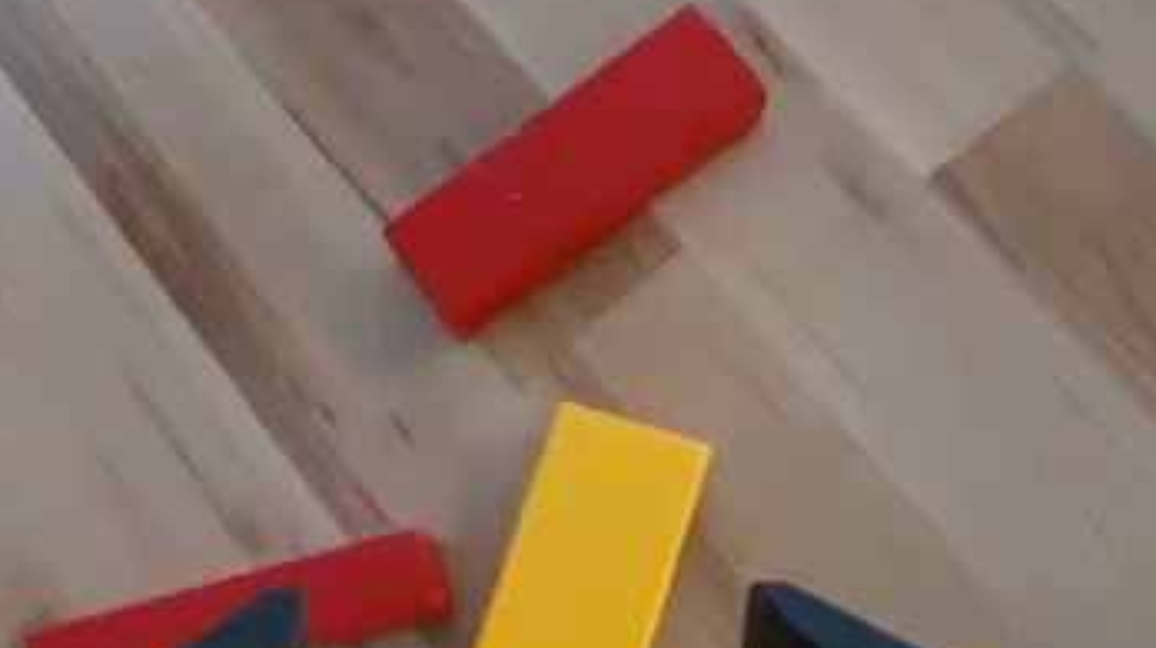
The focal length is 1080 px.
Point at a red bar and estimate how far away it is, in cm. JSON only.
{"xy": [506, 224], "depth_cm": 20.9}
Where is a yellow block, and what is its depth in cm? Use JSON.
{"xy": [619, 476], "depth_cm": 19.5}
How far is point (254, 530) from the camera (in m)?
0.218
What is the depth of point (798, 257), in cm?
21.4
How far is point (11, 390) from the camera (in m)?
0.231
